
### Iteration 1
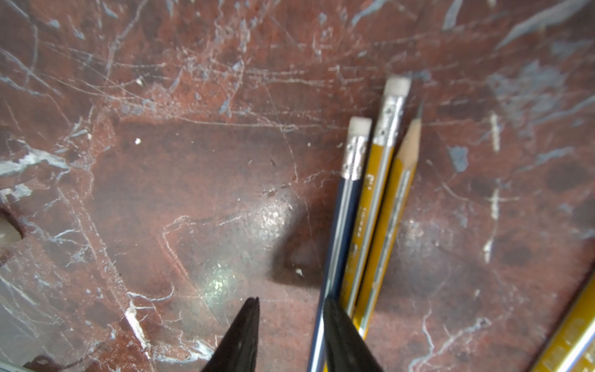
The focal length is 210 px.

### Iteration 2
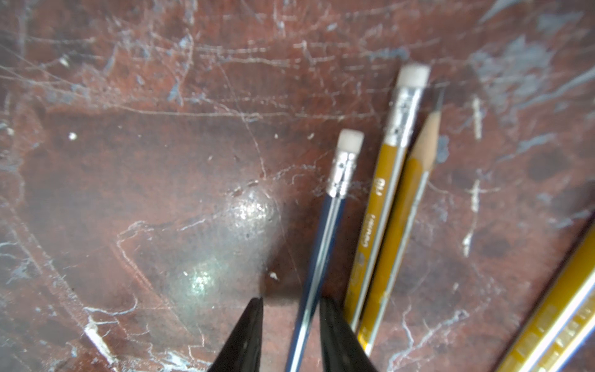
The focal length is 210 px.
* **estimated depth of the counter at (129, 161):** 0.084 m.
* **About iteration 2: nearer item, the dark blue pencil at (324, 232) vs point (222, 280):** The dark blue pencil at (324, 232).
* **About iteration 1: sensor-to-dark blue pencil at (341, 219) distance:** 0.084 m.
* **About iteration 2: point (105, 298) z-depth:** 0.121 m.
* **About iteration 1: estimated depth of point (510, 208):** 0.072 m.
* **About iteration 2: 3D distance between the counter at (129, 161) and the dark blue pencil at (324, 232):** 0.082 m.
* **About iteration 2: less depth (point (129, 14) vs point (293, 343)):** Point (129, 14).
